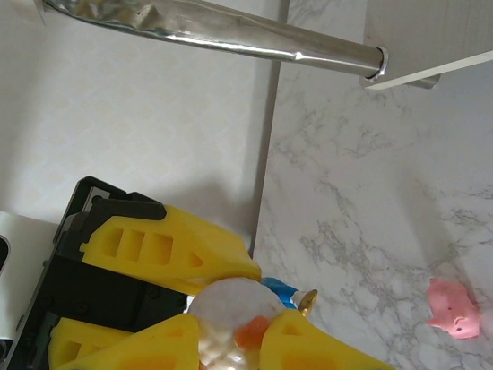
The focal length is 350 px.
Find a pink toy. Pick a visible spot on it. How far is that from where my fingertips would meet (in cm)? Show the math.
Where the fingertips would meet: pixel (227, 334), depth ≈ 9.3 cm
Pink toy: pixel (455, 314), depth ≈ 27.3 cm
Ahead = object depth - fingertip depth = 27.3 - 9.3 = 18.0 cm
Right of the fingertips ≈ 17.9 cm
Down from the fingertips ≈ 5.4 cm
Distance = √(ahead² + right² + down²) = √(18.0² + 17.9² + 5.4²) = 26.0 cm
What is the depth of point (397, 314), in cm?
35.5
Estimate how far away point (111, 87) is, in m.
0.633
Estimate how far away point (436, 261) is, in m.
0.316
